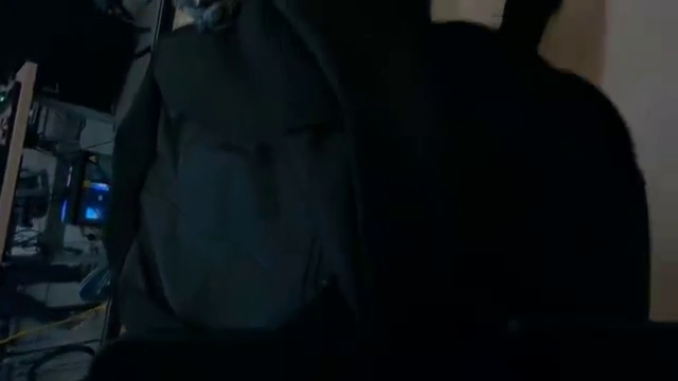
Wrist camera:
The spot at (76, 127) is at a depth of 8.3 feet.
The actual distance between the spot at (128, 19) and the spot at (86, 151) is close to 5.1 feet.
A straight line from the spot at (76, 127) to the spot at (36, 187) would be 1.7 feet long.
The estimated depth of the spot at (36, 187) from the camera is 7.9 feet.
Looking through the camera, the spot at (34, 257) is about 7.6 feet away.
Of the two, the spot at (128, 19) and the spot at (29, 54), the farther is the spot at (128, 19).
